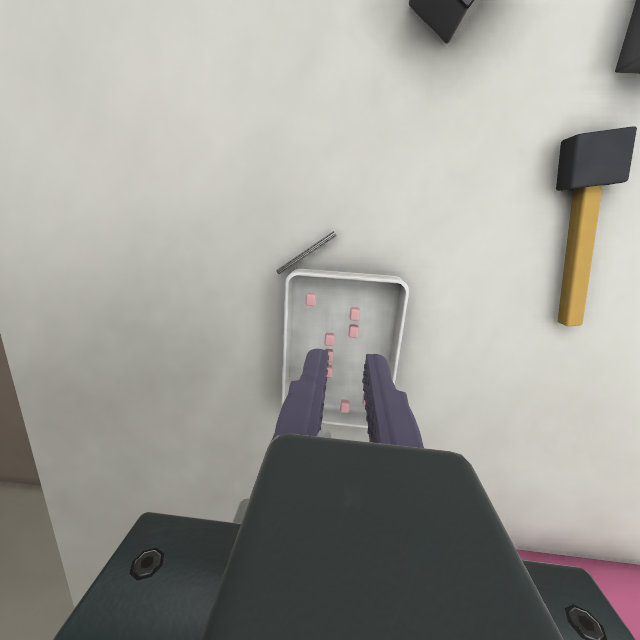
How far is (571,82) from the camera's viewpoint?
213 millimetres

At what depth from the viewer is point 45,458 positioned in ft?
1.174

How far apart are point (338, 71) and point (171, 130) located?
0.137 metres

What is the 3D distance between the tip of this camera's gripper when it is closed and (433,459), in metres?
0.122

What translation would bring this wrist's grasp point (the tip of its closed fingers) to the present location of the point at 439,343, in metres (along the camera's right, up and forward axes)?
(0.095, 0.003, 0.111)

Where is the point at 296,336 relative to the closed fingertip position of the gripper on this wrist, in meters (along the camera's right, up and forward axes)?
(-0.036, 0.009, 0.117)

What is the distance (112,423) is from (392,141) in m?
0.393

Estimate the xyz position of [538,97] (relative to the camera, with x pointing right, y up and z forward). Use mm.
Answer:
(156, 159, 217)

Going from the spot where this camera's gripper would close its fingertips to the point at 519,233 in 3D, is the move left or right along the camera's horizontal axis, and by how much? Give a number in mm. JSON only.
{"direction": "right", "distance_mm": 147}

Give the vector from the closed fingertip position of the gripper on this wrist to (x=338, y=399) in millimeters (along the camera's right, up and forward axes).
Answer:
(4, -54, 133)

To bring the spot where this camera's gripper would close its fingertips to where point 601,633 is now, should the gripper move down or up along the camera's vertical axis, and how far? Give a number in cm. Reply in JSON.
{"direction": "down", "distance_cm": 2.0}

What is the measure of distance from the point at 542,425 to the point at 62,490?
1.794 feet

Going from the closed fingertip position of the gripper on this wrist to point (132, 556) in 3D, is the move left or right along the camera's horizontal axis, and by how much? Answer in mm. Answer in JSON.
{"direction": "left", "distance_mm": 45}

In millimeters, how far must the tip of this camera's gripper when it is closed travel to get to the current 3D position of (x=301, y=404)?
59

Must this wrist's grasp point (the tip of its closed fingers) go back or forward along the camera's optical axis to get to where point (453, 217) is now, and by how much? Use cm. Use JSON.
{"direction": "forward", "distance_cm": 7.9}

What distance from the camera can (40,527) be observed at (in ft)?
4.011

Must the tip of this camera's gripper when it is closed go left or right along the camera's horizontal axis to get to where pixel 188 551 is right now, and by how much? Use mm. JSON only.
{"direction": "left", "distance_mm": 36}

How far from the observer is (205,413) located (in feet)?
1.052

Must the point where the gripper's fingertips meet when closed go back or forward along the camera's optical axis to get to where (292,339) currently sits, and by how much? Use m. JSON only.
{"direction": "forward", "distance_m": 0.117}

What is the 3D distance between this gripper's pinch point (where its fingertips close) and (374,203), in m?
0.147
